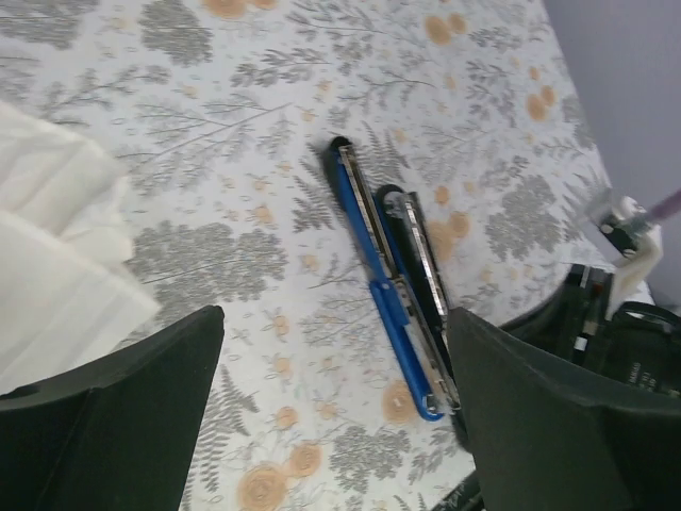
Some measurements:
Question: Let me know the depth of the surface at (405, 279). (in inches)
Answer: 15.4

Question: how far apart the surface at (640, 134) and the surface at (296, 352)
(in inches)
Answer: 24.5

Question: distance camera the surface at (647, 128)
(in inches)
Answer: 24.1

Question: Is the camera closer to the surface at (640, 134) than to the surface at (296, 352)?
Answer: No

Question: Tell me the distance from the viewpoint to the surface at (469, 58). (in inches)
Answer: 20.6

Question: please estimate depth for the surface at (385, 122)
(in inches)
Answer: 17.4

